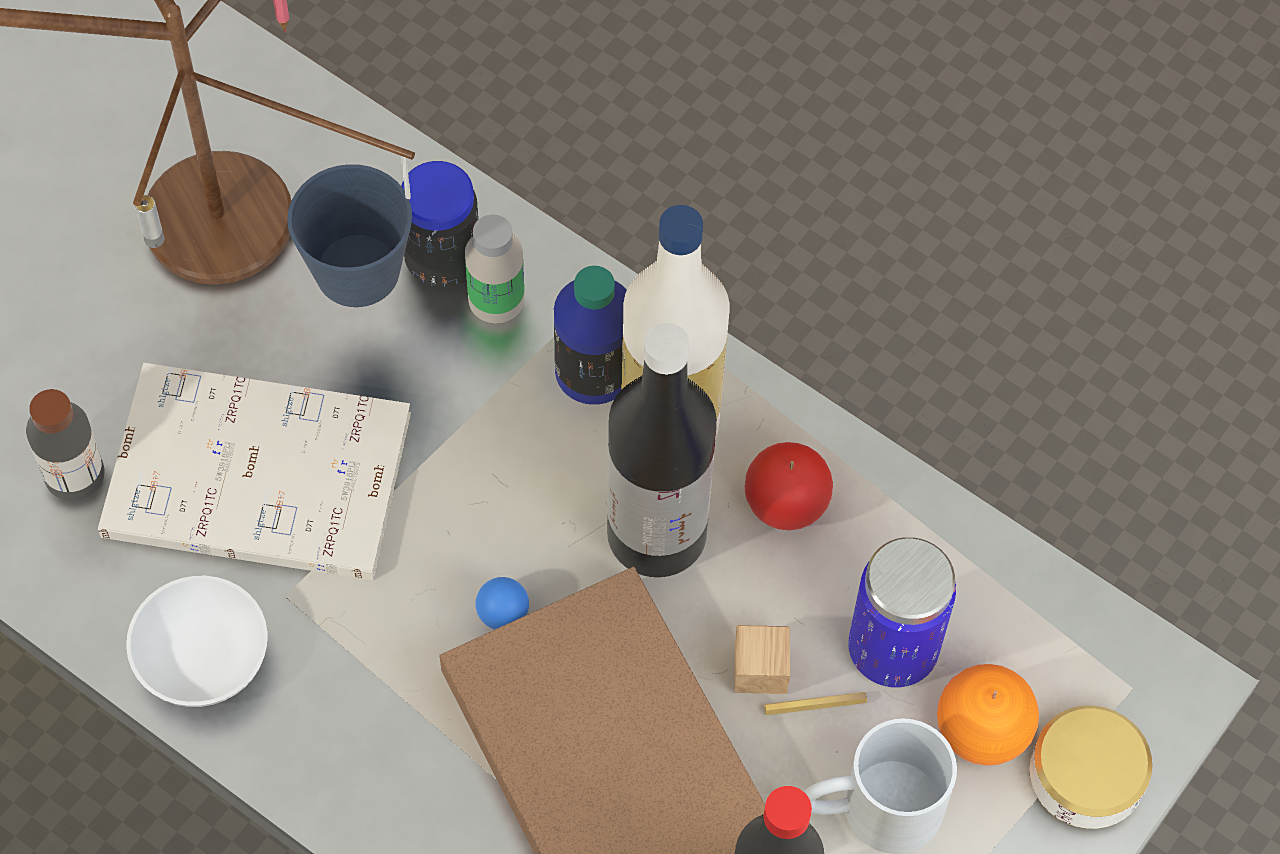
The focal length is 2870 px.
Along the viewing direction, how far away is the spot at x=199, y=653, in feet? ~7.0 ft
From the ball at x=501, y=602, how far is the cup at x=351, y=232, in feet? ~1.0 ft
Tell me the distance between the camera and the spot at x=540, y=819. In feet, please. ~6.7 ft
